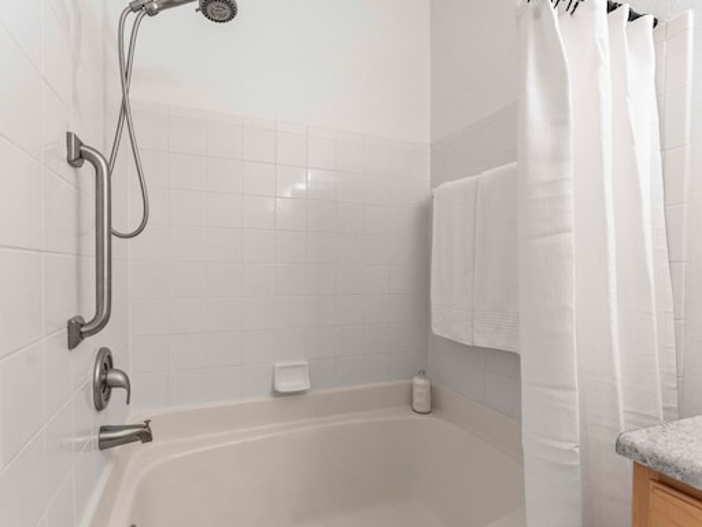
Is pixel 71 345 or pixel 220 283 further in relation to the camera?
pixel 220 283

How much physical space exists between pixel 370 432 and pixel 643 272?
3.67 ft

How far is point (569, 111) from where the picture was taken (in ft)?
2.32

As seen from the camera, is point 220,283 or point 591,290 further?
point 220,283

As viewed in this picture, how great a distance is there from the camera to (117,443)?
2.81 ft

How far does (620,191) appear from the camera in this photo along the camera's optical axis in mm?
830

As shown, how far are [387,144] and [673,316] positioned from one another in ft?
3.90

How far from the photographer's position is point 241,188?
4.45 ft

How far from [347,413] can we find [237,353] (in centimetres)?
56

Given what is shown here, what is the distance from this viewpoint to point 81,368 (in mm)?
712

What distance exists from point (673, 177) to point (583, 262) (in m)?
0.35

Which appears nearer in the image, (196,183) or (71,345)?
(71,345)

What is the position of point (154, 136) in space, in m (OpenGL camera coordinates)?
(-0.74, 0.47, -1.22)

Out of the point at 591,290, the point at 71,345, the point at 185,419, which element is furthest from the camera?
the point at 185,419

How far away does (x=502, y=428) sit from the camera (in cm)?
128

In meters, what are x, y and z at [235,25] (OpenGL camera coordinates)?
(-0.47, 0.95, -1.35)

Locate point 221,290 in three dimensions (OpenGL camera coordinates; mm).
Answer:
(-526, -109, -1315)

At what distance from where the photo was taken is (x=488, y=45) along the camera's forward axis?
4.78ft

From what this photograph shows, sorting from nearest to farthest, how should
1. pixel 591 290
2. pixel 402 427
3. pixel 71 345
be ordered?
1. pixel 71 345
2. pixel 591 290
3. pixel 402 427

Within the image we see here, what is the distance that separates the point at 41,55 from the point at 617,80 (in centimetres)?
116

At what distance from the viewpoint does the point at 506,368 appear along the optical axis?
130 centimetres

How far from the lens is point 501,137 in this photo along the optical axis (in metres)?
1.38

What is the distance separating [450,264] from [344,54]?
1.05m
